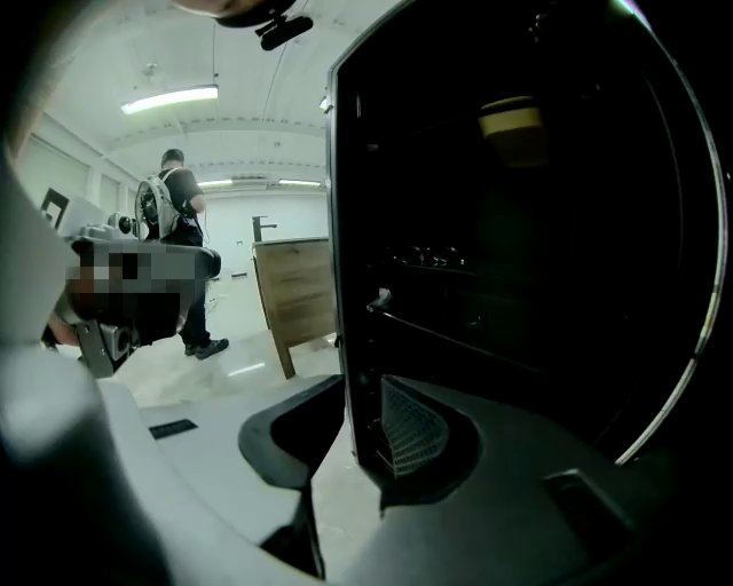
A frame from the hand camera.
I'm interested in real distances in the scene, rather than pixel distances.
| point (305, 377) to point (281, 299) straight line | 51.5 cm |
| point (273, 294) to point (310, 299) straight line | 19.5 cm |
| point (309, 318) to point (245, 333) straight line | 114.4 cm |
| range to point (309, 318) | 89.2 cm |
